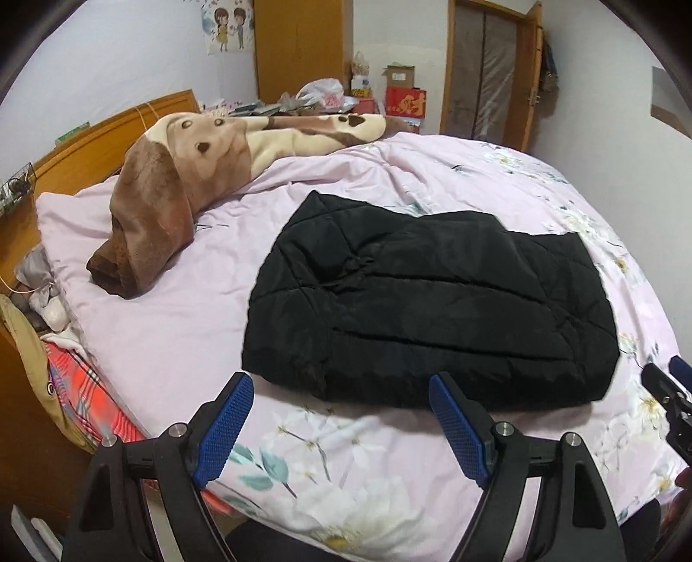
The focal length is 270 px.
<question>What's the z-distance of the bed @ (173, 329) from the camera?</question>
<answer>34.3cm</answer>
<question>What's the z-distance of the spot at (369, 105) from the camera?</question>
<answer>190.0cm</answer>
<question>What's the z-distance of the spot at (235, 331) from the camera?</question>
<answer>35.6cm</answer>
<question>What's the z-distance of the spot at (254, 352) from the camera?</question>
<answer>25.7cm</answer>
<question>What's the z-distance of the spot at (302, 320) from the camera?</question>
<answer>27.0cm</answer>
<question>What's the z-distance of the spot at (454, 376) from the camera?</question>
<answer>22.5cm</answer>
